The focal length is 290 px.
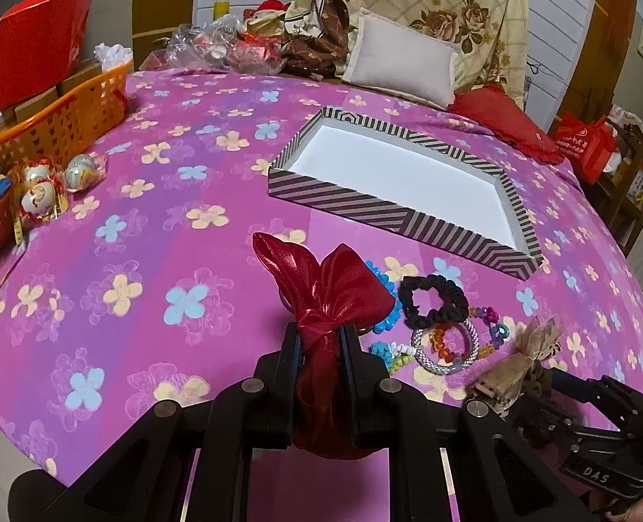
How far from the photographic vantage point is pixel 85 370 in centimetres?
14.9

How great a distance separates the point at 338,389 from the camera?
92 mm

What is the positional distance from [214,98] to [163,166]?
0.897 ft

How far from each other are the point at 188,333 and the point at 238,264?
0.247 feet

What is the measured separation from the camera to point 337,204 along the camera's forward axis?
0.938ft

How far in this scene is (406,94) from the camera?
32.09 inches

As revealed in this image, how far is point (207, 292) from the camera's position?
0.216 meters

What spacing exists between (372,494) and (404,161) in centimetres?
41.9

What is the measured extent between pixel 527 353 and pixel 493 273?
11.2 centimetres

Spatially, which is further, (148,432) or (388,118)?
(388,118)

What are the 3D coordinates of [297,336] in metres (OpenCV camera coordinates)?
(-0.009, 0.028, 0.103)

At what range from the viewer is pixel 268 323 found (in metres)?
0.207

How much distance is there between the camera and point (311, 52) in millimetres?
747

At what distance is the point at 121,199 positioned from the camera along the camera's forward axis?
269mm

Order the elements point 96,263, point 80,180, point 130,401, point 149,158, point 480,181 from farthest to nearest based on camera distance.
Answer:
1. point 480,181
2. point 149,158
3. point 80,180
4. point 96,263
5. point 130,401

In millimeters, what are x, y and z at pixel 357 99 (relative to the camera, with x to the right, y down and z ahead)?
(84, -375, 583)

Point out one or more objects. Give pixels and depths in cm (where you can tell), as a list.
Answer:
- red bag (587, 142)
- orange basket (58, 119)
- red satin bow scrunchie (327, 295): 12.9 cm

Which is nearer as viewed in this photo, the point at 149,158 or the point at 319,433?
the point at 319,433
